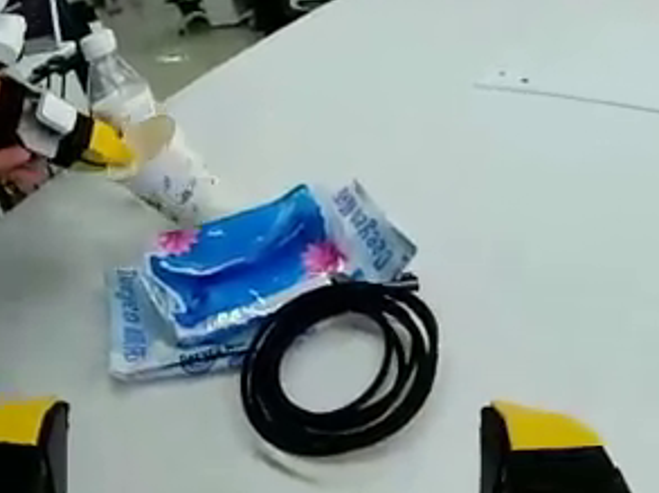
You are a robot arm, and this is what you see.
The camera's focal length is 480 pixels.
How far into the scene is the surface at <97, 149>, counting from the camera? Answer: 32.0 centimeters.
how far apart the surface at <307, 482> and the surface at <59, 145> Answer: 27.8 centimeters.
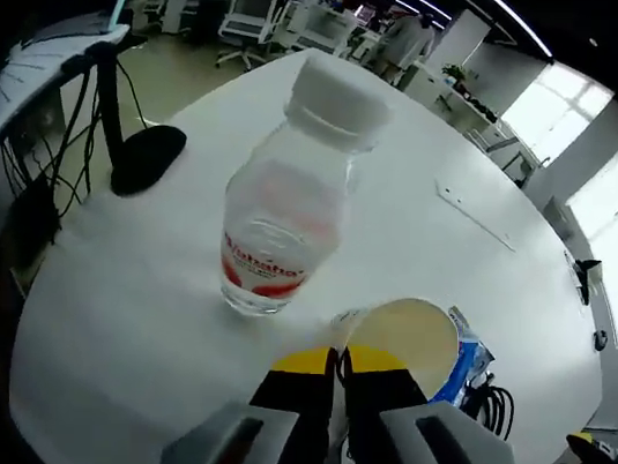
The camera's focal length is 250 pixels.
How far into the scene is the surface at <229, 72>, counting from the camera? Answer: 192.3 centimeters.
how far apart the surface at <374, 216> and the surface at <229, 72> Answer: 240.4 centimeters.
